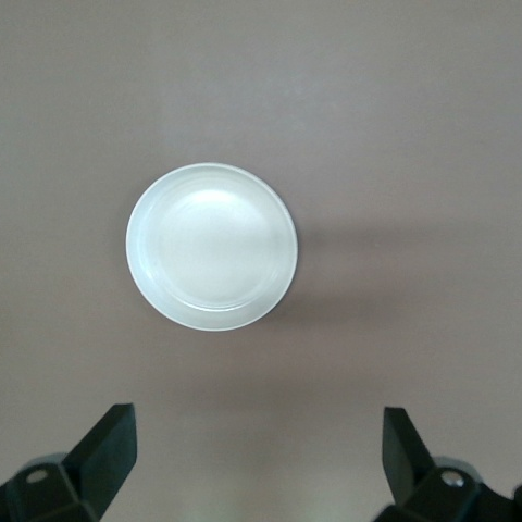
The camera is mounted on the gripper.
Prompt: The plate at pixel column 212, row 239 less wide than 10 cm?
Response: no

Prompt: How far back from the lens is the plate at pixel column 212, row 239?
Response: 50.3 cm

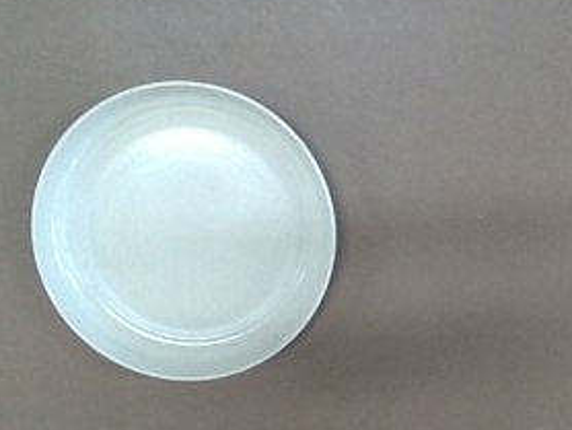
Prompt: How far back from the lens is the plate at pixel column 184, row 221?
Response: 53.5 cm

